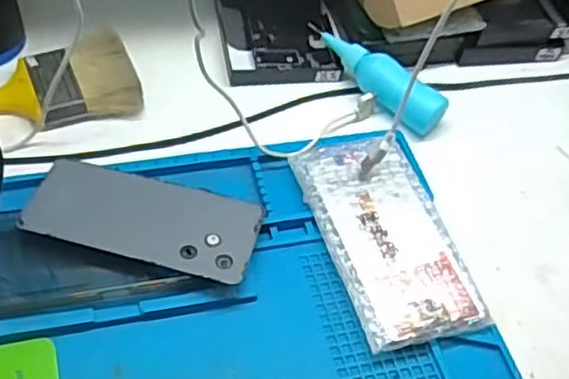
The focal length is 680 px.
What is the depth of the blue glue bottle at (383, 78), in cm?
56.8
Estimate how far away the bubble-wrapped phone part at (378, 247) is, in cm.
48.7
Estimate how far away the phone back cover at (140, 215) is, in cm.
47.2
